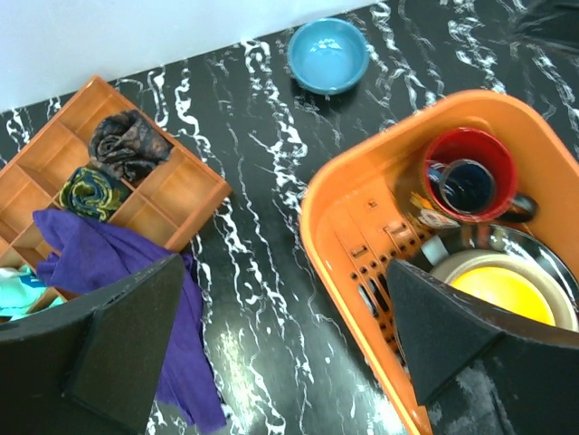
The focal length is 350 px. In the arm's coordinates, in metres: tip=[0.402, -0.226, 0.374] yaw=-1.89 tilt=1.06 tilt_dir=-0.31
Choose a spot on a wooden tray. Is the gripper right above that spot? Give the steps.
Wooden tray: pixel (179, 195)
Where the gripper would land: (291, 284)
Gap right in the image ≈ -0.169 m
Gap up in the image ≈ 0.128 m
Image right, in the arm's axes = (cos(yaw), sin(yaw)) = (cos(-1.89), sin(-1.89)) = (-0.314, -0.949)
Image up, in the arm's axes = (-sin(yaw), cos(yaw)) = (0.949, -0.314)
Move = gap right × image right + gap up × image up = -0.169 × (-0.314, -0.949) + 0.128 × (0.949, -0.314) = (0.175, 0.120) m
Goal = tip + move = (0.402, -0.226) + (0.175, 0.120) = (0.577, -0.106) m
Length of the move = √(0.175² + 0.120²) = 0.212 m
Lined up (within 0.02 m)? 0.212 ≥ 0.02, so no
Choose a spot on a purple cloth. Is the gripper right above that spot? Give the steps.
Purple cloth: pixel (101, 253)
Where the gripper would land: (291, 284)
Gap right in the image ≈ -0.234 m
Gap up in the image ≈ 0.031 m
Image right, in the arm's axes = (cos(yaw), sin(yaw)) = (cos(-1.89), sin(-1.89)) = (-0.314, -0.949)
Image up, in the arm's axes = (-sin(yaw), cos(yaw)) = (0.949, -0.314)
Move = gap right × image right + gap up × image up = -0.234 × (-0.314, -0.949) + 0.031 × (0.949, -0.314) = (0.103, 0.212) m
Goal = tip + move = (0.402, -0.226) + (0.103, 0.212) = (0.505, -0.014) m
Length of the move = √(0.103² + 0.212²) = 0.236 m
Lined up (within 0.02 m)? 0.236 ≥ 0.02, so no
